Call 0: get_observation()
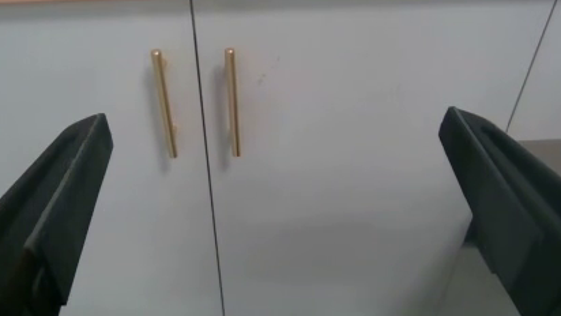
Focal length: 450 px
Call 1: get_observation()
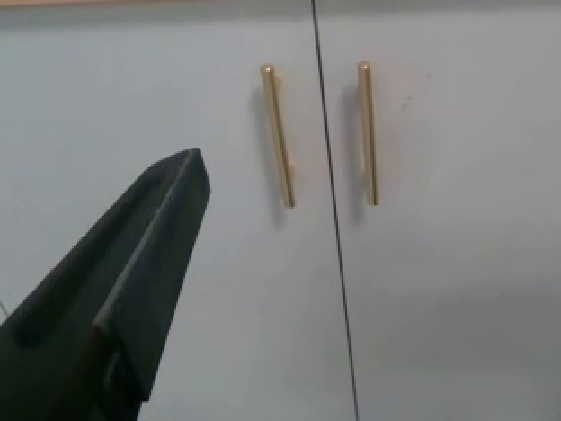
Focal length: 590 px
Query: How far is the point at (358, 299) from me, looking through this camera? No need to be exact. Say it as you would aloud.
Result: Twenty-seven inches
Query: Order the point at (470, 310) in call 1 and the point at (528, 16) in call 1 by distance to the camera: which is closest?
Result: The point at (528, 16) in call 1
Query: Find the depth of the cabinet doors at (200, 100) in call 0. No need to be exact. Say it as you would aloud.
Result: Twenty-one inches
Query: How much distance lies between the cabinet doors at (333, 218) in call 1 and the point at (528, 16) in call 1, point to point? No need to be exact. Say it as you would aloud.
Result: Eleven inches
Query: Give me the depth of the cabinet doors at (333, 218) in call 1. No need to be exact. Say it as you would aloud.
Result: Twenty-four inches
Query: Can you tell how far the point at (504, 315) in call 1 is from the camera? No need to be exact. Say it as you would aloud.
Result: Twenty-seven inches
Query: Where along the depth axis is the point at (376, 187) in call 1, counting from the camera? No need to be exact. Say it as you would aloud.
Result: Twenty-two inches
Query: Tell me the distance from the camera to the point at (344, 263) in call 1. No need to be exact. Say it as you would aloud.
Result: Twenty-six inches
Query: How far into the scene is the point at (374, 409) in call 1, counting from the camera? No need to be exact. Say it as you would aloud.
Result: Thirty-three inches
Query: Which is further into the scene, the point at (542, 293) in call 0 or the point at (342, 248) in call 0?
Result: The point at (342, 248) in call 0
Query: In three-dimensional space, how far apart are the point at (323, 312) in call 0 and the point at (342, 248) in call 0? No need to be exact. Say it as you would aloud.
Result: Seven inches
